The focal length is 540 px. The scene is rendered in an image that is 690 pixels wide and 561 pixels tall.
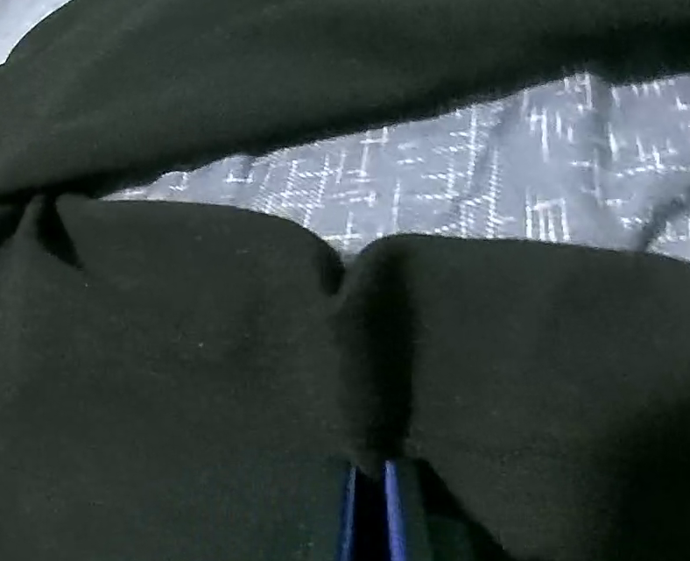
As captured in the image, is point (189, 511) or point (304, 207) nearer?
point (189, 511)

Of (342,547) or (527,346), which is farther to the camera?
(527,346)

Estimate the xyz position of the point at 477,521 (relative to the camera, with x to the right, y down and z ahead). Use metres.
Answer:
(0.026, 0.047, 0.096)

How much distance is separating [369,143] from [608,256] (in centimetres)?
7.9

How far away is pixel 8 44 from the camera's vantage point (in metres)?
0.524

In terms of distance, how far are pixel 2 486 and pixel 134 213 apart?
116 mm

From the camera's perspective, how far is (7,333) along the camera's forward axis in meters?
0.183

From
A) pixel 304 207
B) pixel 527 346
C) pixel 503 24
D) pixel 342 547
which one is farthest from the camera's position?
pixel 304 207

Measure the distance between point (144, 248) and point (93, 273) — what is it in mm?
27

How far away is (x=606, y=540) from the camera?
0.083 metres

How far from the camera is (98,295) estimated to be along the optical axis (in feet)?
0.537

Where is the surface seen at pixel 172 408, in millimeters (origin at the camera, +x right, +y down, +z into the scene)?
(-45, 33, 134)

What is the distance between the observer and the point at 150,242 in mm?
163

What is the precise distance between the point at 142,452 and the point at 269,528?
0.047 meters

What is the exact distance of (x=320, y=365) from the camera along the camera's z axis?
0.117 meters

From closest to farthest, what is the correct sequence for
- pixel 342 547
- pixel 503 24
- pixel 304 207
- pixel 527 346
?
pixel 342 547 < pixel 527 346 < pixel 503 24 < pixel 304 207

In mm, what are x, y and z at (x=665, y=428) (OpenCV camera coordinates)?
(59, 26, 84)

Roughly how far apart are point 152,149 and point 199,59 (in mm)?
39

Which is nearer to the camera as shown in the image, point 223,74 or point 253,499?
point 253,499

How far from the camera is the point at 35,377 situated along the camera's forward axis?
0.165m

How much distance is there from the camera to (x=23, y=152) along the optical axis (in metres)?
0.213

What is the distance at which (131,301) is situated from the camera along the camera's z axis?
0.154 metres

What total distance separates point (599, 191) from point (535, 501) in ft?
0.229
